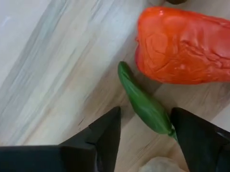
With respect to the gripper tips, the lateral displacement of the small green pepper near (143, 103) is 0.004 metres to the left.
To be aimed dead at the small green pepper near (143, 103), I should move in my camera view up.
